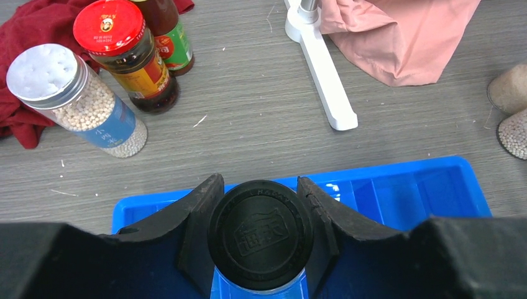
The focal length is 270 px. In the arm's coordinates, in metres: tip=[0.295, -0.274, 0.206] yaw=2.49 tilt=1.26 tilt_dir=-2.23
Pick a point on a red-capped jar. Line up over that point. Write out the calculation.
Red-capped jar: pixel (112, 33)
Spot straight below the gripper: (255, 225)
Offset right in the image: about -0.139 m
Offset up in the image: about 0.156 m
Image right, in the arm's axes = (cos(yaw), sin(yaw)) = (cos(2.49), sin(2.49)) = (-0.795, 0.606)
Image up, in the arm's axes = (-sin(yaw), cos(yaw)) = (-0.606, -0.795)
Move = offset right * image right + offset up * image up = -0.139 * (-0.795, 0.606) + 0.156 * (-0.606, -0.795) = (0.016, -0.208) m
Goal = tip + move = (0.295, -0.274) + (0.016, -0.208) = (0.311, -0.482) m
Distance to move = sqrt(0.016^2 + (-0.208)^2) = 0.209 m
Lined up before moving (within 0.02 m)? 0.209 >= 0.02, so no
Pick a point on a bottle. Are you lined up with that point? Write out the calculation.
Bottle: pixel (178, 52)
Spot straight below the gripper: (255, 225)
Offset right in the image: about -0.106 m
Offset up in the image: about 0.213 m
Image right, in the arm's axes = (cos(yaw), sin(yaw)) = (cos(2.49), sin(2.49)) = (-0.795, 0.606)
Image up, in the arm's axes = (-sin(yaw), cos(yaw)) = (-0.606, -0.795)
Move = offset right * image right + offset up * image up = -0.106 * (-0.795, 0.606) + 0.213 * (-0.606, -0.795) = (-0.045, -0.234) m
Goal = tip + move = (0.295, -0.274) + (-0.045, -0.234) = (0.250, -0.508) m
Distance to move = sqrt((-0.045)^2 + (-0.234)^2) = 0.238 m
Lined up (within 0.02 m)? 0.238 >= 0.02, so no
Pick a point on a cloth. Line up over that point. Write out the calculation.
Cloth: pixel (398, 37)
Spot straight below the gripper: (255, 225)
Offset right in the image: about 0.177 m
Offset up in the image: about 0.223 m
Image right, in the arm's axes = (cos(yaw), sin(yaw)) = (cos(2.49), sin(2.49)) = (-0.795, 0.606)
Image up, in the arm's axes = (-sin(yaw), cos(yaw)) = (-0.606, -0.795)
Move = offset right * image right + offset up * image up = 0.177 * (-0.795, 0.606) + 0.223 * (-0.606, -0.795) = (-0.276, -0.070) m
Goal = tip + move = (0.295, -0.274) + (-0.276, -0.070) = (0.019, -0.344) m
Distance to move = sqrt((-0.276)^2 + (-0.070)^2) = 0.285 m
Lined up before moving (within 0.02 m)? 0.285 >= 0.02, so no
